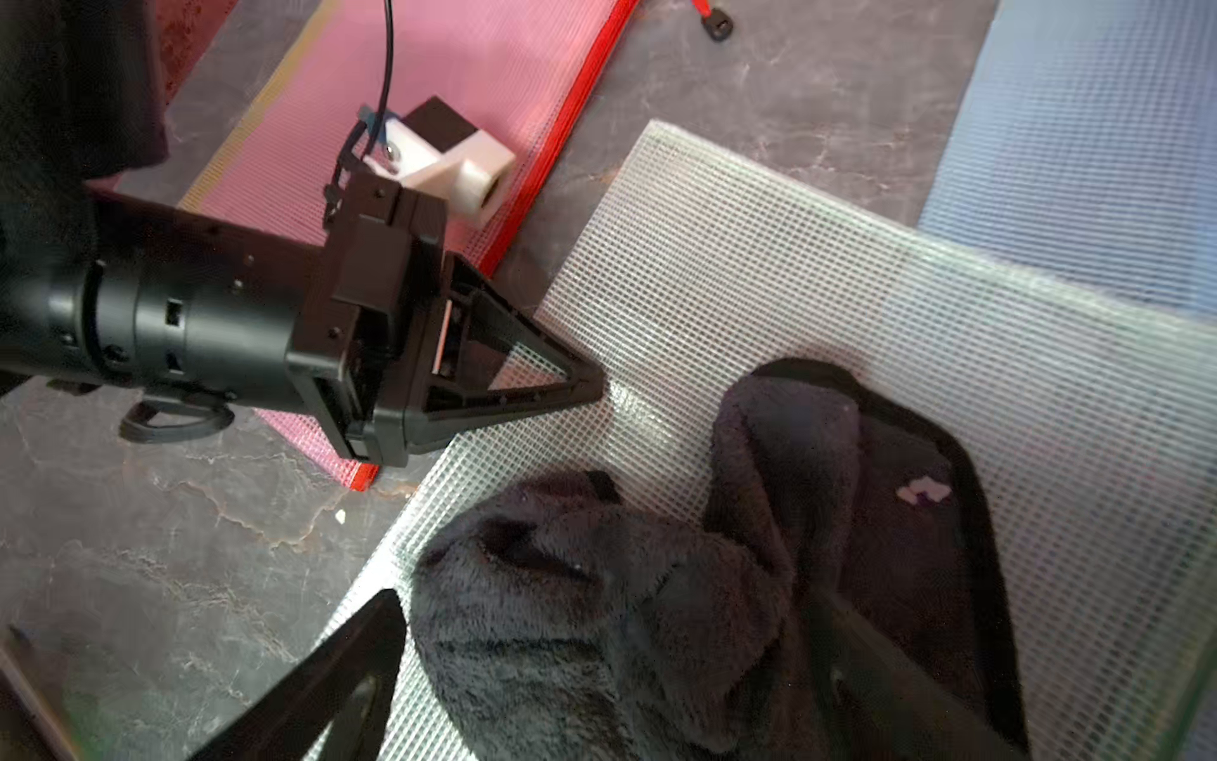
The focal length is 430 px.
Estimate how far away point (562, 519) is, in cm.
15.6
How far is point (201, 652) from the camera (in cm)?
21.5
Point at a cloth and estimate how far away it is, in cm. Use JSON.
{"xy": [610, 630], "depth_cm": 13.6}
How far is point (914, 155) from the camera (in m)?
0.186
